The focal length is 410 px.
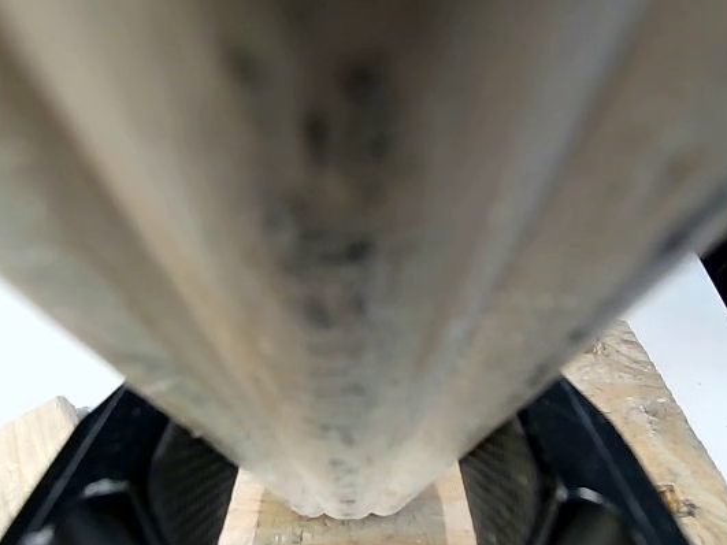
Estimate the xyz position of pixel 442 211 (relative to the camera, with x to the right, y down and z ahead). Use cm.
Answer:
(0.8, -0.6, 4.0)

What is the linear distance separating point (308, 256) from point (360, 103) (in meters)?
0.015

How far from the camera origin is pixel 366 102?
34mm

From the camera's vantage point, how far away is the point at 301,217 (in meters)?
0.039

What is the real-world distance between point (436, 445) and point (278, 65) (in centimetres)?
6.1

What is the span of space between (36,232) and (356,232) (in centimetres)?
3.2

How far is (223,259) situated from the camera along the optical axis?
43mm

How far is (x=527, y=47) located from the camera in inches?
1.29

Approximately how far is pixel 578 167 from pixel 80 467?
0.239 ft

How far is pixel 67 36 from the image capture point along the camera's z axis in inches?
1.25

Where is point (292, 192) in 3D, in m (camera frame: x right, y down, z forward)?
(-0.006, -0.007, 0.038)

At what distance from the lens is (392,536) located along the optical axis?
9.9 cm

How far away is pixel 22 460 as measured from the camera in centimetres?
13.8

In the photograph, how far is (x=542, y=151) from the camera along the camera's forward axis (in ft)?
0.124

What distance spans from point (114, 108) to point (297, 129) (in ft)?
0.050

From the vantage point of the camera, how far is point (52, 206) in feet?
0.131

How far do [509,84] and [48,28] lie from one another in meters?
0.036

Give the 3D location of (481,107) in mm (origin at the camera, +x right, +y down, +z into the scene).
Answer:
(10, -14, 35)
